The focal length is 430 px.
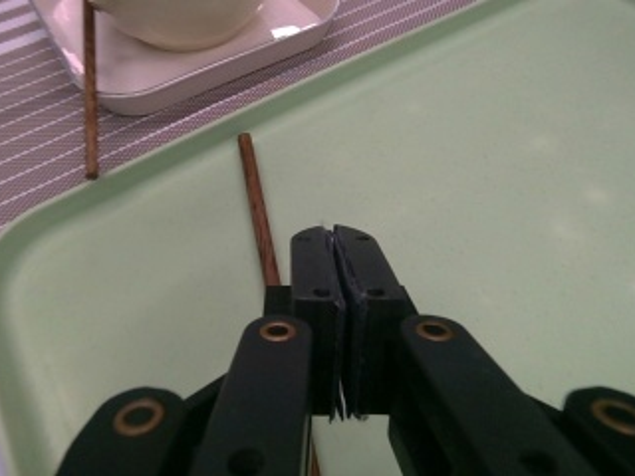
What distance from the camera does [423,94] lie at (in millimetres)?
222

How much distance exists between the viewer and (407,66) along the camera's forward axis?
234 mm

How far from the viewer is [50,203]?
0.163m

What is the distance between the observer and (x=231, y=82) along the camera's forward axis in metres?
0.226

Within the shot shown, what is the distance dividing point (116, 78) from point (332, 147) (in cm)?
12.6

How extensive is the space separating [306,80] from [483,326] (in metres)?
0.136

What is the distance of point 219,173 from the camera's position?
7.45 inches

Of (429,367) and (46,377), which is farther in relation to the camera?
(46,377)

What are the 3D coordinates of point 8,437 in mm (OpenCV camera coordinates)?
(-89, 58, 117)

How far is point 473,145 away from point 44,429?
203 mm

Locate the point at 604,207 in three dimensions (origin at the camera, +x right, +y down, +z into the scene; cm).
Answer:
(11.9, -1.3, 18.7)

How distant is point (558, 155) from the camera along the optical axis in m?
0.203

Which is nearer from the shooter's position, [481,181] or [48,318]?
[48,318]

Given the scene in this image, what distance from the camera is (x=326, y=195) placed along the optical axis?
0.185m

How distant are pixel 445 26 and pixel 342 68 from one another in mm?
72

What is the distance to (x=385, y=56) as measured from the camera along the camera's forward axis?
0.229 meters

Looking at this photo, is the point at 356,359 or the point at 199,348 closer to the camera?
the point at 356,359

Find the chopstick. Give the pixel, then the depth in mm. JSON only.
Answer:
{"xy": [258, 209], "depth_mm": 177}
